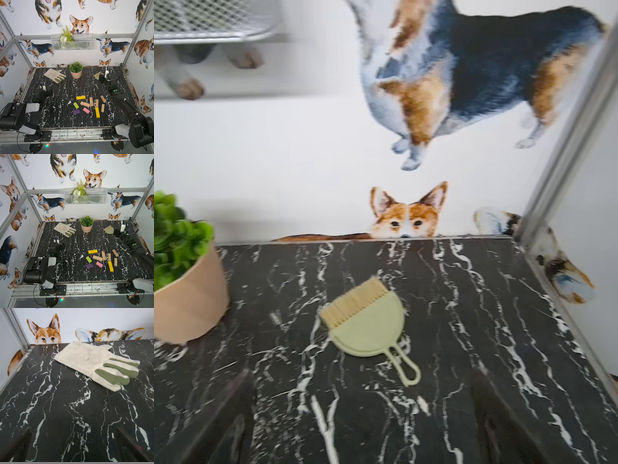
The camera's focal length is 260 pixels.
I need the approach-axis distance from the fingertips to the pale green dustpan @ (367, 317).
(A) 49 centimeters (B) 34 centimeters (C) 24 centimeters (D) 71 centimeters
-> C
